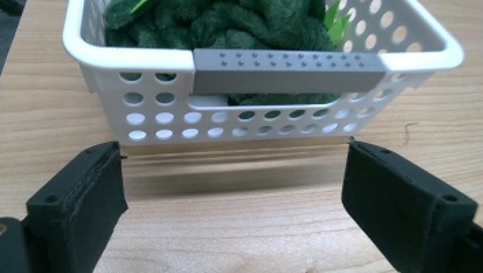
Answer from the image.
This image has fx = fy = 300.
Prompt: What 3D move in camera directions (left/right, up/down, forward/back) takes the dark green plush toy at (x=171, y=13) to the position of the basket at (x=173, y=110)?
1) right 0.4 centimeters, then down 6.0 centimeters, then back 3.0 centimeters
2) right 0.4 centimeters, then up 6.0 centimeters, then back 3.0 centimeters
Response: 1

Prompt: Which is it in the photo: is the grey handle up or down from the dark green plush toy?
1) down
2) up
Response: 1

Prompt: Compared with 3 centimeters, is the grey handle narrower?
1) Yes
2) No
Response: 1

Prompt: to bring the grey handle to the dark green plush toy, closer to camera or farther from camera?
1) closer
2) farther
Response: 2

